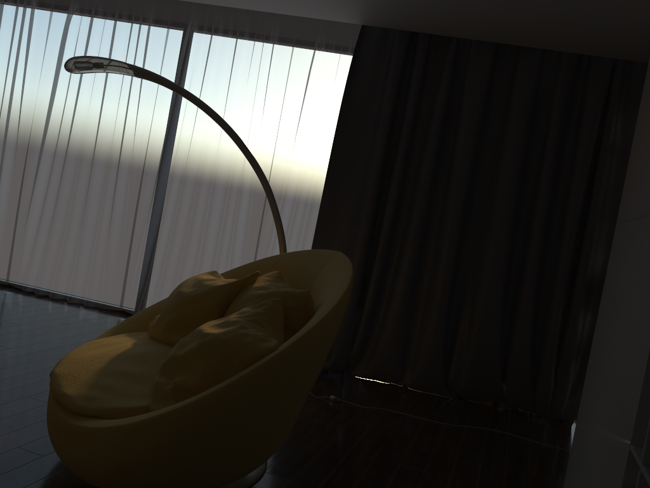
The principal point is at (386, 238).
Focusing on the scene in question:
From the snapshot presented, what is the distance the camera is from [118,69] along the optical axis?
9.86 ft

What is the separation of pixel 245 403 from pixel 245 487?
701 mm

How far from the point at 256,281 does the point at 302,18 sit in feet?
8.81

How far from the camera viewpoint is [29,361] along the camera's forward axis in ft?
10.7

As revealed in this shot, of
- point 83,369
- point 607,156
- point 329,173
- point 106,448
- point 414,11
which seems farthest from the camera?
point 329,173

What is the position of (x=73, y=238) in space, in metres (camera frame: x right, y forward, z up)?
(-2.68, 4.78, 0.00)

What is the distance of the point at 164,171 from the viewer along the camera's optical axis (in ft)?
15.2

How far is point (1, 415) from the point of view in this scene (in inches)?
100

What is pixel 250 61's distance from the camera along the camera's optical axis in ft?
15.0

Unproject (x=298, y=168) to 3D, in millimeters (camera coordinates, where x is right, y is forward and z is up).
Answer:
(-709, 4484, 559)

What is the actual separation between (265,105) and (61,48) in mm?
1869

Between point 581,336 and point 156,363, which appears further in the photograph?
point 581,336

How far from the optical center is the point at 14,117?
484cm

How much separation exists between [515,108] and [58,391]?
310 cm

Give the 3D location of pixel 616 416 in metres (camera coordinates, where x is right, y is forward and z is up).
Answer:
(0.81, 1.97, -0.63)

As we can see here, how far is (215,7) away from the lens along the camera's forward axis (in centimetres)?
458

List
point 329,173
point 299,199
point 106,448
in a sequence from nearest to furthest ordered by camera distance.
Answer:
point 106,448
point 329,173
point 299,199

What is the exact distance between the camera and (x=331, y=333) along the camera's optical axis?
2.08 m

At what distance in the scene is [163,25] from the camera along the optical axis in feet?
15.2

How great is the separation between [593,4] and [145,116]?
358 centimetres

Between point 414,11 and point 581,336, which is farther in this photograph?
point 581,336

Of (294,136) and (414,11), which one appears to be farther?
(294,136)

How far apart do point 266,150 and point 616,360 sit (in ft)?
10.6
